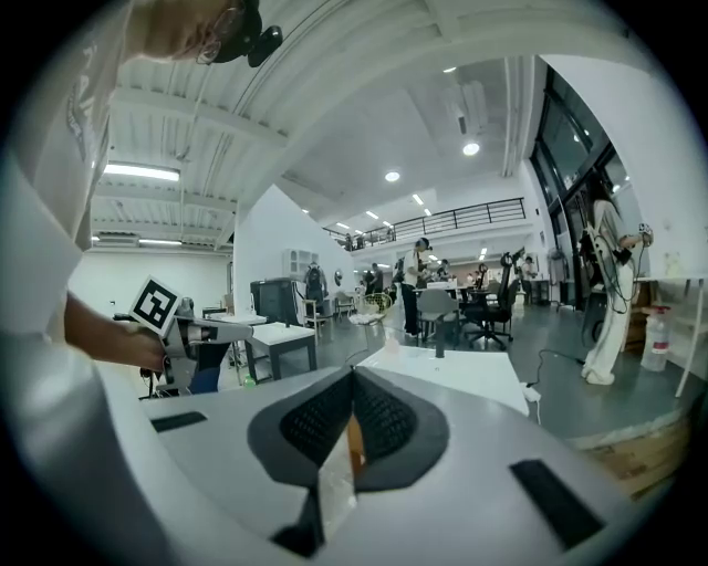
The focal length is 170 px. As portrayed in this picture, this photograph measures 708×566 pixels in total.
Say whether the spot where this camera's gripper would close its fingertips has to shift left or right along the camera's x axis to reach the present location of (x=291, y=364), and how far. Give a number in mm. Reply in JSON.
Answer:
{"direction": "left", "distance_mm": 702}

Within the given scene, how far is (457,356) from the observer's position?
2.196ft

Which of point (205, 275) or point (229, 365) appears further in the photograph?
point (205, 275)

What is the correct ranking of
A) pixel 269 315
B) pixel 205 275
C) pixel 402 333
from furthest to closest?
pixel 205 275 > pixel 402 333 > pixel 269 315

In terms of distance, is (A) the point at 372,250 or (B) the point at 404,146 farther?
(A) the point at 372,250

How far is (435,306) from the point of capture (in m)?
1.704

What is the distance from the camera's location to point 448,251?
232.86 inches

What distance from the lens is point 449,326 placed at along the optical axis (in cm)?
233.8

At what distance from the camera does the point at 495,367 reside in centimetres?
51.0

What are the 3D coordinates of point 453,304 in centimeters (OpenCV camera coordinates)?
(103.3, 22.0, 163.2)

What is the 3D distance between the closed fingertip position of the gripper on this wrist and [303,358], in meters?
2.017

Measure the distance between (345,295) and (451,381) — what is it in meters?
3.827

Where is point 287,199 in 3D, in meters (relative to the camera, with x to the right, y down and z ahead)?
(-1.763, -2.157, 3.810)

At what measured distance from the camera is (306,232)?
168.12 inches

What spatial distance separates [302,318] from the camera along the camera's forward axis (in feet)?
8.575

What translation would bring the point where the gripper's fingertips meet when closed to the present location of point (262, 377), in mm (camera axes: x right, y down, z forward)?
(-1070, 1026, 1522)

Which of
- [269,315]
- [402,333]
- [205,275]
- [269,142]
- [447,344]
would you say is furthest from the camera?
[205,275]

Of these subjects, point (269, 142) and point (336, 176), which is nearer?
point (269, 142)

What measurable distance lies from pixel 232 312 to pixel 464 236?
6.890 m

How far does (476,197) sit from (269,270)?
23.680ft

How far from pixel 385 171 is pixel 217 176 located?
5.894 metres

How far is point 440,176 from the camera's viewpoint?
17.870 feet

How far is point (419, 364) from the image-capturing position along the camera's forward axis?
661 millimetres

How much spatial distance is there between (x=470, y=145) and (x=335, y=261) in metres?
5.534

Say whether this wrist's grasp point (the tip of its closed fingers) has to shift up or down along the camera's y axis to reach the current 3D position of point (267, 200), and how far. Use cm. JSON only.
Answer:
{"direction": "up", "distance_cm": 197.1}

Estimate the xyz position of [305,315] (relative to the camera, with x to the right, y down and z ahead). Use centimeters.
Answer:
(-82.6, 51.9, 264.3)

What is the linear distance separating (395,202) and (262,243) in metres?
6.454
